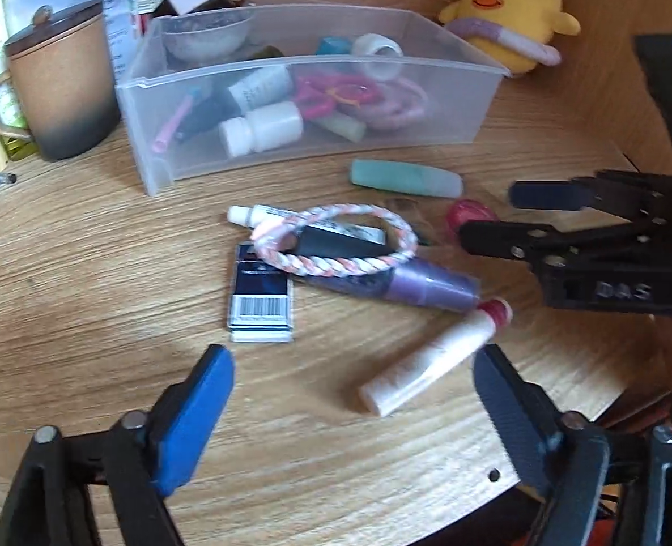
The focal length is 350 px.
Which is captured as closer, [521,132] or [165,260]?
[165,260]

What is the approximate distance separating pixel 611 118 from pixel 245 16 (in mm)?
449

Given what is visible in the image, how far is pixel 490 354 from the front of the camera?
0.312 feet

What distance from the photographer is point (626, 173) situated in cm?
16.0

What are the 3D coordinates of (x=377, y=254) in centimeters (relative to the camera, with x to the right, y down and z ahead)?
(1.8, -0.8, 15.1)

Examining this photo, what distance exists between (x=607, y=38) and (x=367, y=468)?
52.3cm

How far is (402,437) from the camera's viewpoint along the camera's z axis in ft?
0.425

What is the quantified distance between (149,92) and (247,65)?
53mm

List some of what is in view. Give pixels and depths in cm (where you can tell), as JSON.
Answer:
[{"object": "dark flat packet", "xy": [262, 298], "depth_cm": 15.3}, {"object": "purple tube", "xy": [411, 287], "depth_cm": 15.1}, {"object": "red cap", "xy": [496, 312], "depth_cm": 14.9}, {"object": "bench", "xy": [71, 298], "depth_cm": 14.8}, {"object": "braided pink-and-white ring", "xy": [337, 242]}]

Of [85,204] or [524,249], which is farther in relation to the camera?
[85,204]

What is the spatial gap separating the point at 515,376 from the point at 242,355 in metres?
0.109

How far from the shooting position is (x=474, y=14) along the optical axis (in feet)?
1.058

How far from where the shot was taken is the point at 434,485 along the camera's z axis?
117mm

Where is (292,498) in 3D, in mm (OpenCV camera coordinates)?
(-17, 86, 112)

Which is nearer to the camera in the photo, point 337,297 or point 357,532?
point 357,532

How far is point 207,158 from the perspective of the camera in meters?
0.195

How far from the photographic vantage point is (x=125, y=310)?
14.9 cm

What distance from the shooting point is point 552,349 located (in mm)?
157
